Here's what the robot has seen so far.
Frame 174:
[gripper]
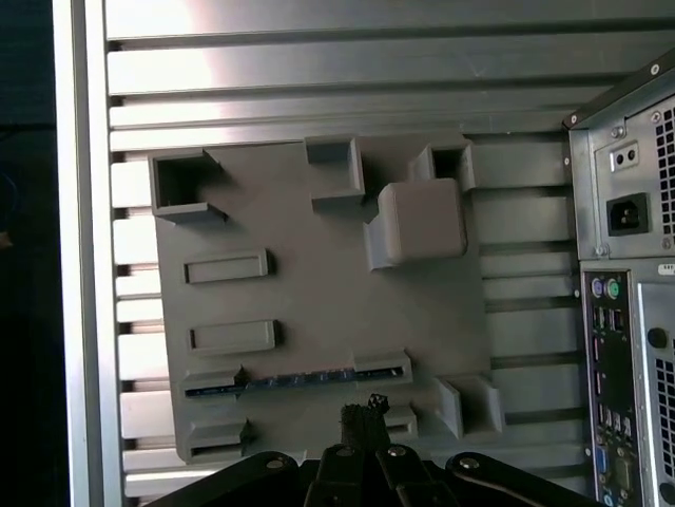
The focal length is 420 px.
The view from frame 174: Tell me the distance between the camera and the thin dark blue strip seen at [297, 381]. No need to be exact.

Roughly 0.26 meters from the viewpoint.

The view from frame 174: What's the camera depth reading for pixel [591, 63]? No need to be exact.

Estimated at 0.30 meters.

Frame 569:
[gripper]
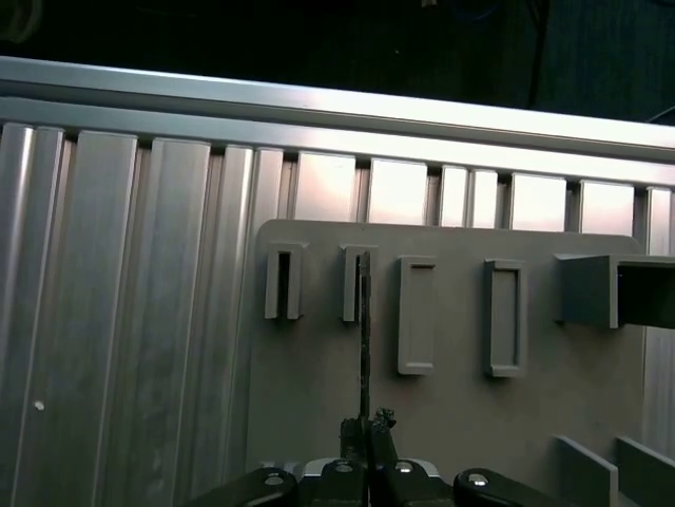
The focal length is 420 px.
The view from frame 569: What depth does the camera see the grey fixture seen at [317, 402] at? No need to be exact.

Roughly 0.21 meters from the viewpoint.

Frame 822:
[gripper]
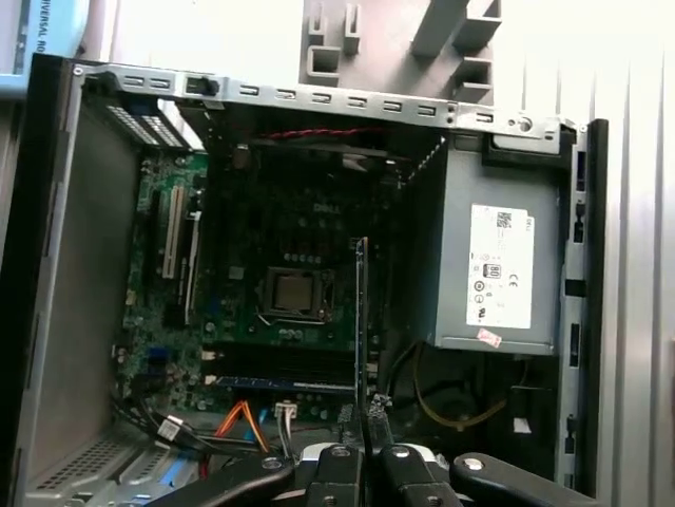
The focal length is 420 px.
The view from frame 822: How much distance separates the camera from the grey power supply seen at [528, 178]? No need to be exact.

The camera is 0.28 meters from the grey power supply seen at [528, 178].

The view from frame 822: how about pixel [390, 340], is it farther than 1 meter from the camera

No.

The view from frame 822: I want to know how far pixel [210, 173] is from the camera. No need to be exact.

I'd say 0.34 meters.

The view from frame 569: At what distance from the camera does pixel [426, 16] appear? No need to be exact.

1.07 meters.

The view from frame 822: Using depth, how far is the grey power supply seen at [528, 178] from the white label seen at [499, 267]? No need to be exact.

It's about 0.06 meters.

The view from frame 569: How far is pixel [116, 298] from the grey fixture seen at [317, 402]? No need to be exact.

They're about 0.12 meters apart.

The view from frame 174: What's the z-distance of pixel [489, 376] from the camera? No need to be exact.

It's about 0.29 meters away.

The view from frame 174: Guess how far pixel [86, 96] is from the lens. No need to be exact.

Roughly 0.29 meters from the viewpoint.

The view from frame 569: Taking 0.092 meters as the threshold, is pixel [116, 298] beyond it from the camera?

Yes.

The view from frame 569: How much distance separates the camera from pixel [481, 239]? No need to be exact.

I'd estimate 0.22 meters.

